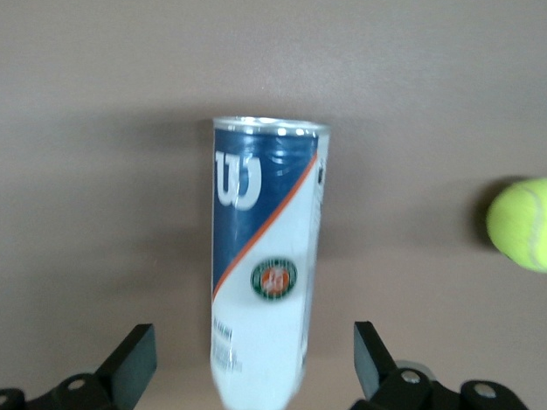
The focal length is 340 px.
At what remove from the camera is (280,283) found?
215 millimetres

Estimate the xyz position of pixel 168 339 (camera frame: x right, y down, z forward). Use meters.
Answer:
(-0.095, 0.122, 0.305)

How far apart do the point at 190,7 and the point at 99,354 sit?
302 millimetres

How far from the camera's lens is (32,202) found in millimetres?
269

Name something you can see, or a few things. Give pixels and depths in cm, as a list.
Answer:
- can (262, 274): 21.2 cm

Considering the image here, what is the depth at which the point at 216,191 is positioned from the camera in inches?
8.48

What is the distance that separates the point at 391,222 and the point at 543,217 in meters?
0.099

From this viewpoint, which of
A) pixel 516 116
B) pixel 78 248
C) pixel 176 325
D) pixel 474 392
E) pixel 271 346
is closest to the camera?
pixel 474 392

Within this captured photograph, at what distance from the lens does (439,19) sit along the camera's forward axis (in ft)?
0.760

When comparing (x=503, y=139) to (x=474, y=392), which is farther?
(x=503, y=139)

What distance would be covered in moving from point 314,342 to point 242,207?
0.171 m

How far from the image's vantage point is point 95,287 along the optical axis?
290 millimetres

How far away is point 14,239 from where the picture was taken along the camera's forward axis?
0.910ft

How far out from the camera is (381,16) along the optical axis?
0.758ft

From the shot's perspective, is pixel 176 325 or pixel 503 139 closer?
pixel 503 139

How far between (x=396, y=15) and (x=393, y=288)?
0.701 feet

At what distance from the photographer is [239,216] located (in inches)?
8.05

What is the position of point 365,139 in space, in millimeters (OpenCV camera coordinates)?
(70, -50, 255)
